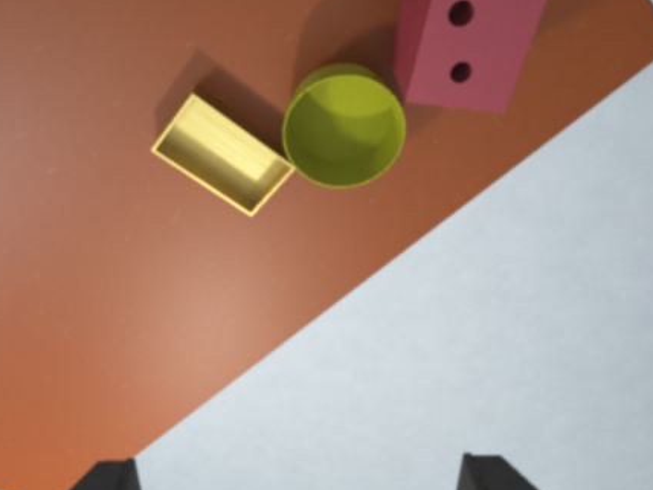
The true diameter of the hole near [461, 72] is 1.3 centimeters.
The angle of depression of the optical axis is 53 degrees.
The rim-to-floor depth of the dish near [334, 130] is 3.2 centimeters.
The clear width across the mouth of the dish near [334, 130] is 8.2 centimeters.
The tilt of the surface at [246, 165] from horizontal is 0 degrees.
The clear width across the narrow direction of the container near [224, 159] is 5.2 centimeters.
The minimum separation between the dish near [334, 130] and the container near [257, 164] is 0.7 centimeters.
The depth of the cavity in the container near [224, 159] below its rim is 1.7 centimeters.
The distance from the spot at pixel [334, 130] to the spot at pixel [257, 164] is 6.6 centimeters.
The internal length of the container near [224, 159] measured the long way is 8.8 centimeters.
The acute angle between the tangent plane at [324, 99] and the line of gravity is 90 degrees.
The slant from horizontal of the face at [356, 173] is 84 degrees.
